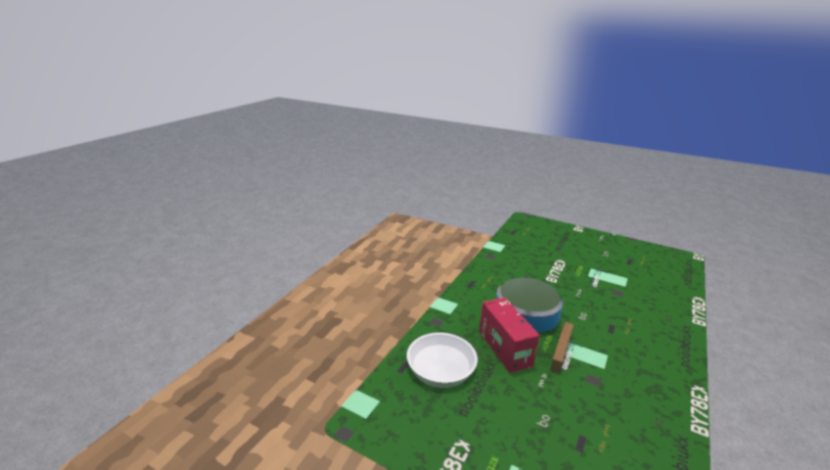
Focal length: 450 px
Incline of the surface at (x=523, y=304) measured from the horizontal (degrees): 1
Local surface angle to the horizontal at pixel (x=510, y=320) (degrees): 0
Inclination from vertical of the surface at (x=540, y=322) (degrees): 0
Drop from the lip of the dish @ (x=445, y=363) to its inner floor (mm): 12
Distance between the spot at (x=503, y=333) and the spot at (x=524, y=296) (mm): 92
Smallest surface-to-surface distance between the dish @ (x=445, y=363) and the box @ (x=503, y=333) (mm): 29
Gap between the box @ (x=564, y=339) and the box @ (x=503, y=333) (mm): 18
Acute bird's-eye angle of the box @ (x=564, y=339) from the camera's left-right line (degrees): 63
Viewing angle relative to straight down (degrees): 62
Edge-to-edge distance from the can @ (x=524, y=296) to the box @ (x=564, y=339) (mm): 10
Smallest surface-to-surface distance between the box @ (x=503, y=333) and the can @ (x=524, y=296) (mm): 5
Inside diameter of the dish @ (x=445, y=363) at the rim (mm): 74
